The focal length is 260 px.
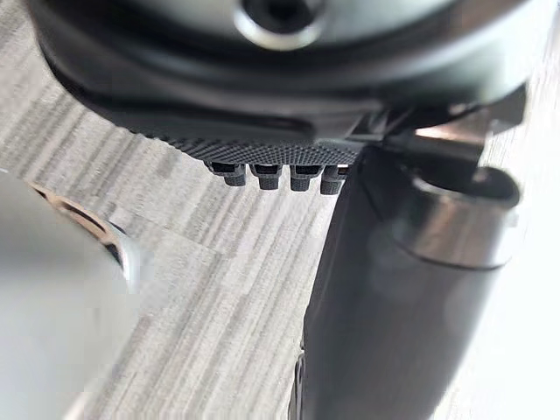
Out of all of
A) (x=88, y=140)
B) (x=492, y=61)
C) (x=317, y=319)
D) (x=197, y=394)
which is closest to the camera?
(x=492, y=61)

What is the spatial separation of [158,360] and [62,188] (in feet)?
1.327

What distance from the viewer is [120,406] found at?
0.552 meters

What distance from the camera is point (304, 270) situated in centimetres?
73.0

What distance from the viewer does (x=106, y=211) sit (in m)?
0.520

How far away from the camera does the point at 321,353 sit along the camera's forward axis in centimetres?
6.7

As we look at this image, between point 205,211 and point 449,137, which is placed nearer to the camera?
point 449,137

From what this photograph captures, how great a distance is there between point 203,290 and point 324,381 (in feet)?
1.955

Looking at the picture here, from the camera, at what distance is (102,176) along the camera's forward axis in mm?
514

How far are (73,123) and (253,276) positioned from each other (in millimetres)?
485

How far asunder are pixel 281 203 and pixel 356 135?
2.075ft

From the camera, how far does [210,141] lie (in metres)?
0.064

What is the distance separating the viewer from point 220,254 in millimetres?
622

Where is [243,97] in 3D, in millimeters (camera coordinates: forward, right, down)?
(48, -9, -24)

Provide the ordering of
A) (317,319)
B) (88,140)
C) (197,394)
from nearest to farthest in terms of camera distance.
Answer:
1. (317,319)
2. (88,140)
3. (197,394)

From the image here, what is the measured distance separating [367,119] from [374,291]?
0.034 m

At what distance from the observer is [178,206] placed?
1.884 ft

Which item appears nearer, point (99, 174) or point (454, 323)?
point (454, 323)

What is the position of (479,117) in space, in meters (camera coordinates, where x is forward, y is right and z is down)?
(0.046, 0.033, -0.019)

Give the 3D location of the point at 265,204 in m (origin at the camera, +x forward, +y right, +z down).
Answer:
(0.663, -0.064, -0.054)

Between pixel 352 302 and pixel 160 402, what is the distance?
28.33 inches

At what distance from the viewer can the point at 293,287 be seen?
2.351ft

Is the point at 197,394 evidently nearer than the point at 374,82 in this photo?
No
